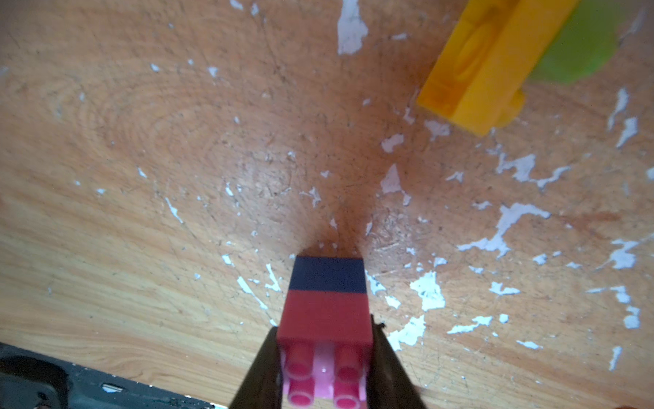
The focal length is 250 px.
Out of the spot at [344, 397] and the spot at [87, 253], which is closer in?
The spot at [344, 397].

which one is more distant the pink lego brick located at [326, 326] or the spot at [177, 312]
The spot at [177, 312].

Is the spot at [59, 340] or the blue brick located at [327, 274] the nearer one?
The blue brick located at [327, 274].

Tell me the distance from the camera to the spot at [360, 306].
~8.4 centimetres.

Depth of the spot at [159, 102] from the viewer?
~7.6 centimetres.

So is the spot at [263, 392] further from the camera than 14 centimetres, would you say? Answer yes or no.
No.

